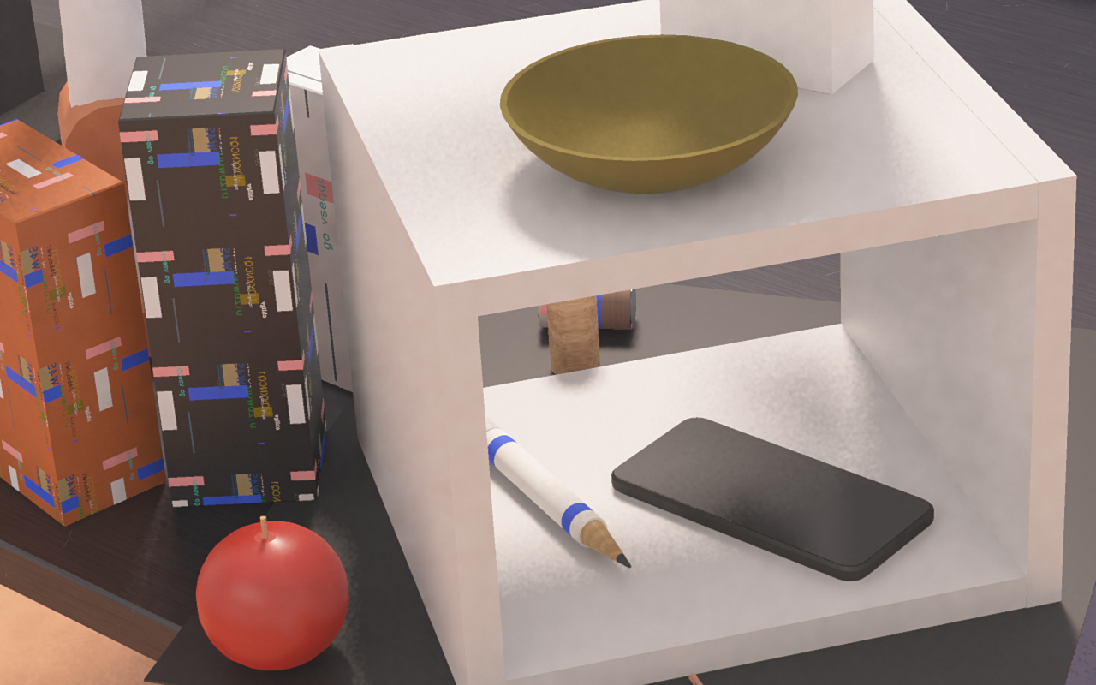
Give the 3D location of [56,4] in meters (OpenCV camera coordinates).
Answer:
(-0.338, -0.232, 2.024)

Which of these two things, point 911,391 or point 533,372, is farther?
point 533,372

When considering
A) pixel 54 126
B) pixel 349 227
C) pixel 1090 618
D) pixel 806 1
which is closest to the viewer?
pixel 806 1

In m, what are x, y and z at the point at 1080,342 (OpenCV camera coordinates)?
(0.279, 0.000, 1.542)

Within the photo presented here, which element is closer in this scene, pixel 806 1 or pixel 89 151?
pixel 806 1

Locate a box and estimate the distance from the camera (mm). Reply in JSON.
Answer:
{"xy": [225, 276], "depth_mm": 1386}

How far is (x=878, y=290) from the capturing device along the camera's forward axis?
1.467 meters

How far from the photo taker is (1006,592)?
1.329 m

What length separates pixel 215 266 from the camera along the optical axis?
1384 mm

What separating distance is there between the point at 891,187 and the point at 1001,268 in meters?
0.086

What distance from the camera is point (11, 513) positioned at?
1456 millimetres

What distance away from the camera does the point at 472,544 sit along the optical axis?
1.242 metres

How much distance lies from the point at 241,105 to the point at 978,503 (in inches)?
15.29

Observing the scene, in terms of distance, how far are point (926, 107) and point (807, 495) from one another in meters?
0.199

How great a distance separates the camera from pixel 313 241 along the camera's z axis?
1.506 m

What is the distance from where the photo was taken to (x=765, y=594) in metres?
1.327

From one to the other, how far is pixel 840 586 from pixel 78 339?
1.251ft

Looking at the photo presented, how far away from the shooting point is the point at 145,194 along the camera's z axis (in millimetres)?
1365
